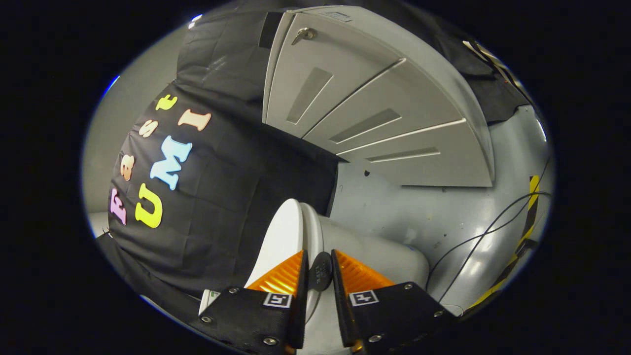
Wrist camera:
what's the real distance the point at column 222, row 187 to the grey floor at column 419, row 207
988 mm.

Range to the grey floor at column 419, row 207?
496 mm.

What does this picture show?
It shows a gripper with orange fingertips by a rounded white object, with a grey cabinet and a black cloth bearing colourful letters behind it.

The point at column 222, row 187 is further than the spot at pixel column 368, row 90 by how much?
682 mm.

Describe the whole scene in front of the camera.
A wide, round fisheye view shows a gripper with orange fingertips in front of a rounded white object. Behind it are a grey cabinet with slotted panels and a black cloth decorated with colourful letters. Cables and black and yellow striped tape can be seen on the right.

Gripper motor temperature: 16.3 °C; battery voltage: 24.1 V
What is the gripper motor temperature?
16.3 °C

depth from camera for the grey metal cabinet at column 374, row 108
172 mm.

